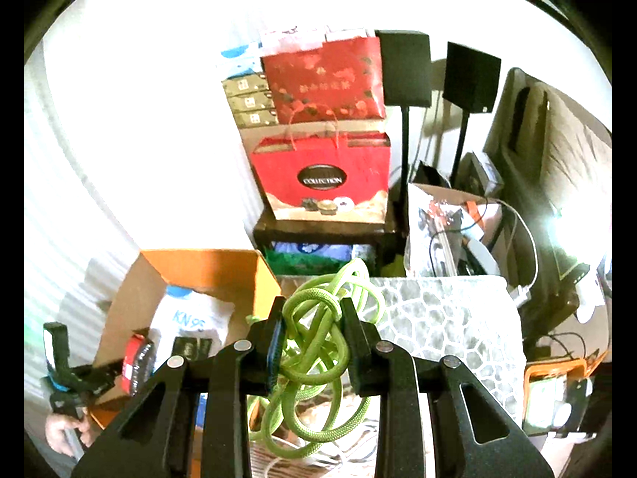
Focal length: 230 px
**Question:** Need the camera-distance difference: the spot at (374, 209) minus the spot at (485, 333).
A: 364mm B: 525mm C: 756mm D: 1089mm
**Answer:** A

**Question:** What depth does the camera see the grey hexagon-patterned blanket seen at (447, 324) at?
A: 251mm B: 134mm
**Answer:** A

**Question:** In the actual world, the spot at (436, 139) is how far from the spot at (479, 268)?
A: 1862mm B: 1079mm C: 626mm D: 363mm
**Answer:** C

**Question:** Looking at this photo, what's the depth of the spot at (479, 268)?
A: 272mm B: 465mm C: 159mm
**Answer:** B

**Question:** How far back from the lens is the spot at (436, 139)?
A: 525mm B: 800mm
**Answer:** B

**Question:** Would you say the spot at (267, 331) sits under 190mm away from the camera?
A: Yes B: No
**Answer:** A

